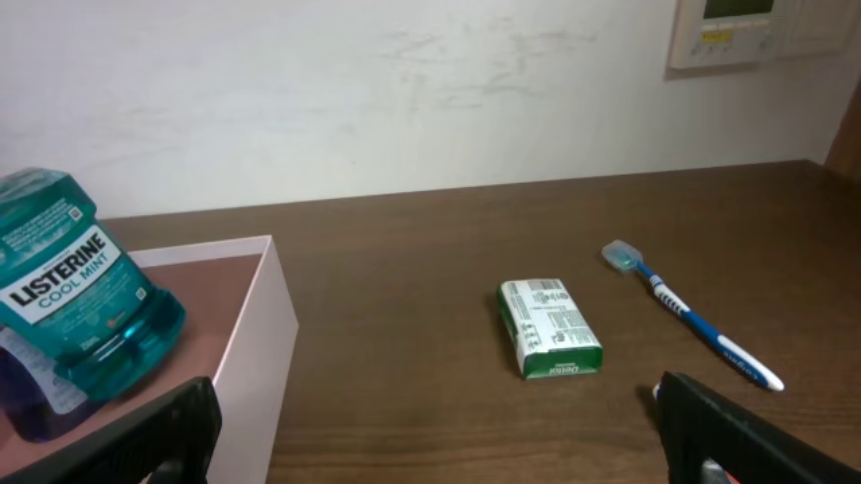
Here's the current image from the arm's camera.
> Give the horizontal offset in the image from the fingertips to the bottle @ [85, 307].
Approximately 21.1 cm to the left.
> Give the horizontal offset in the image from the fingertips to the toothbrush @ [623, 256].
Approximately 18.8 cm to the right.
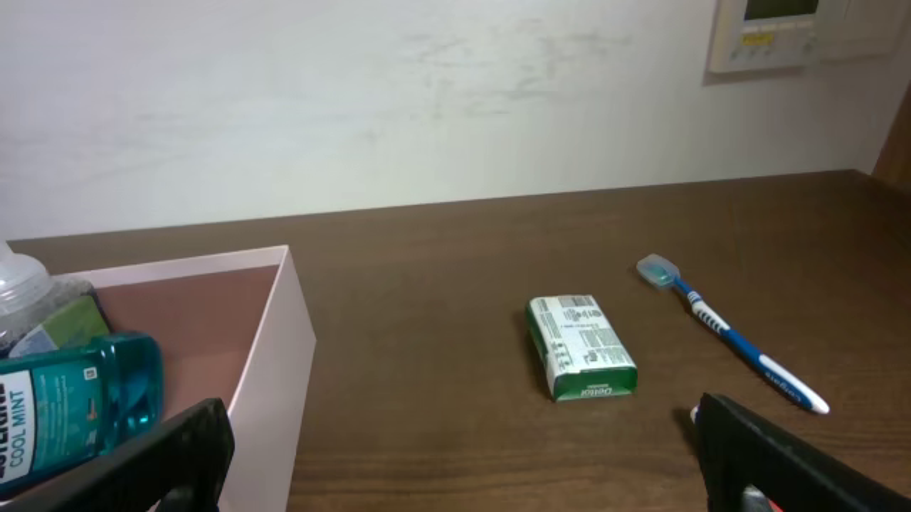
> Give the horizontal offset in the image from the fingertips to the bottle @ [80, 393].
Approximately 21.7 cm to the left.
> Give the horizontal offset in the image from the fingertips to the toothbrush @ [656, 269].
Approximately 18.7 cm to the right.
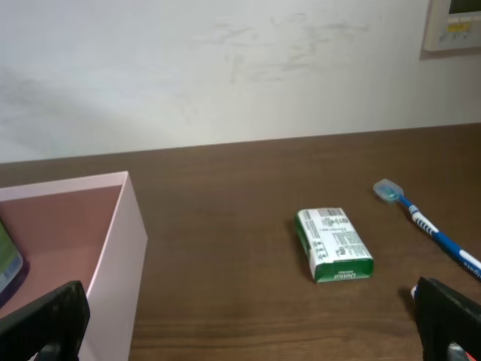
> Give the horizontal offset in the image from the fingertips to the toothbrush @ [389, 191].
Approximately 18.8 cm to the right.
